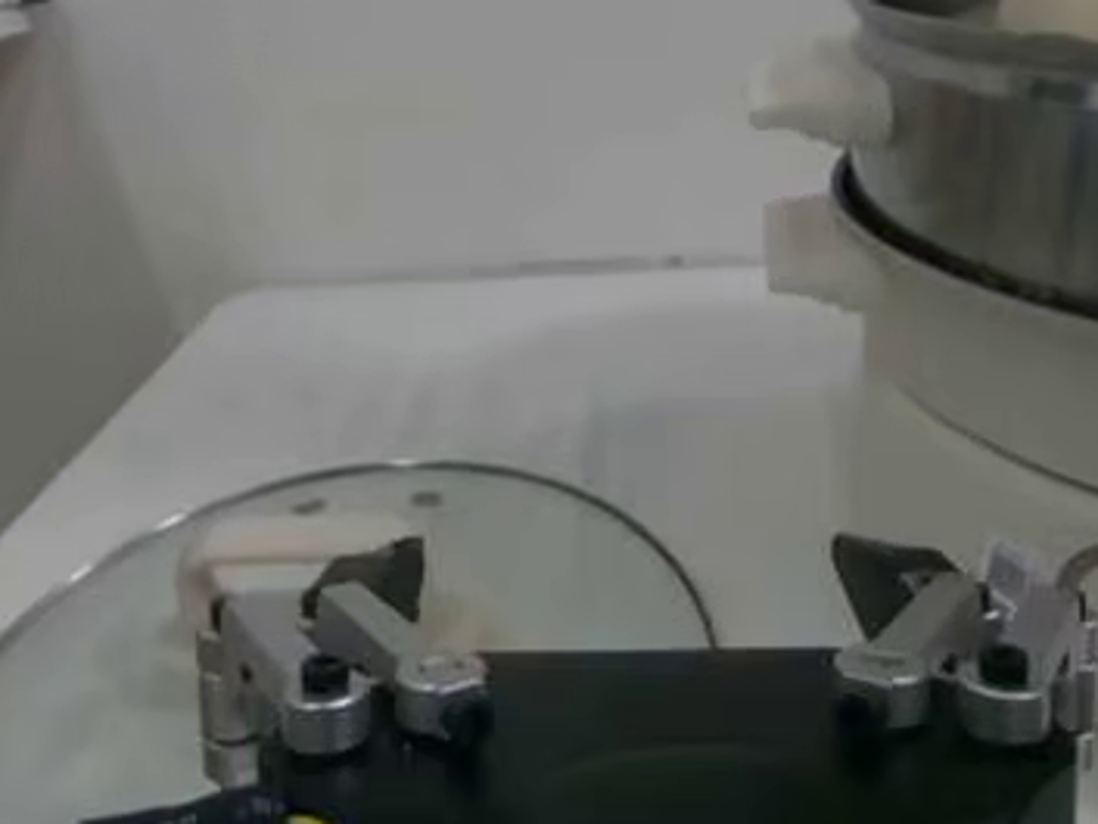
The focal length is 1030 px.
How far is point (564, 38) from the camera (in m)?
0.665
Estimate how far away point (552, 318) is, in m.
0.656
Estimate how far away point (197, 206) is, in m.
0.724
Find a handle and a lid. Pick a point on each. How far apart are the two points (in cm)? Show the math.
Handle: pixel (822, 94), depth ≈ 33.5 cm
Lid: pixel (54, 744), depth ≈ 36.0 cm
Gap in the image plane ≈ 34.9 cm
Depth gap = 36.0 - 33.5 = 2.5 cm
Total distance = √(gap in the image plane² + depth gap²) = √(34.9² + 2.5²) = 35.0 cm
